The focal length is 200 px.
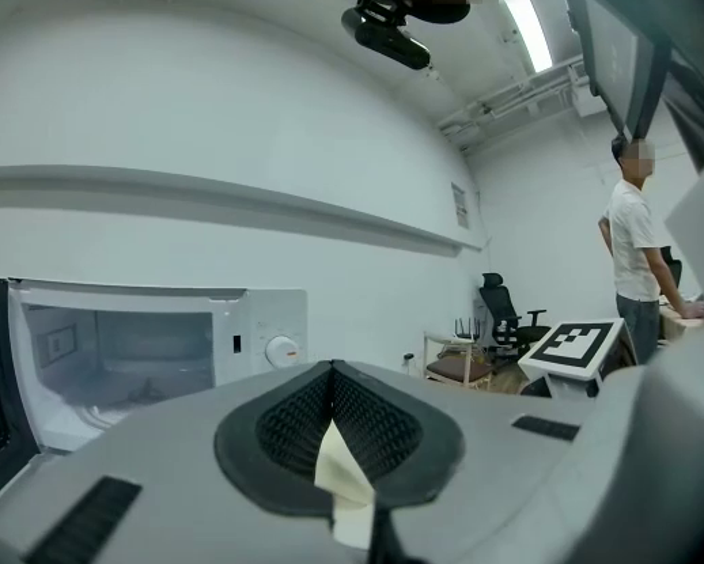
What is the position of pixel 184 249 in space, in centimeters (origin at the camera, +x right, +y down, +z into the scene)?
(-76.2, -13.9, 74.8)

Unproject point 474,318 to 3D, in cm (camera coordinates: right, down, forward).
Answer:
(157.0, 48.1, 246.1)

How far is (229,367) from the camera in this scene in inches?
9.11

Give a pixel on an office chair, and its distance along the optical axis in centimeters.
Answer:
[507, 314], 215.8 centimeters

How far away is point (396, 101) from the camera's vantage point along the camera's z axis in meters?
1.66

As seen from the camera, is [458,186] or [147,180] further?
[458,186]

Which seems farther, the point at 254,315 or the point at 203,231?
the point at 203,231

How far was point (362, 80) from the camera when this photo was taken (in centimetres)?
136.7

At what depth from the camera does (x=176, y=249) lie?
0.72m

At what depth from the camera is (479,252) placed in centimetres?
267.6

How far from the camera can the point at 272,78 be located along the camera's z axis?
857 mm

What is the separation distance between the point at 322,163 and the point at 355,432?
1.25 metres

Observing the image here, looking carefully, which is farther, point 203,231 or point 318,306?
point 318,306

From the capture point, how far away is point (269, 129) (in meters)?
0.86

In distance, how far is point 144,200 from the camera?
617 millimetres

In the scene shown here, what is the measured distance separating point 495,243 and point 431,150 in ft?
5.13

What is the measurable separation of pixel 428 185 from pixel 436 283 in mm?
969

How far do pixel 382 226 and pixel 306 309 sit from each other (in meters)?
1.38

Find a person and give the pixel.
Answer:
(638, 258)
